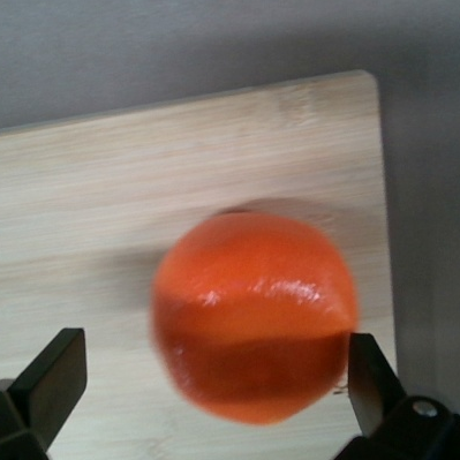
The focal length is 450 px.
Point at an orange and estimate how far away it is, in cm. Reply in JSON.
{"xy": [256, 304], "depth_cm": 14.1}
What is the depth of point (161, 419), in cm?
22.8
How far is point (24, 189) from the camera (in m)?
0.187
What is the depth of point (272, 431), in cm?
23.0
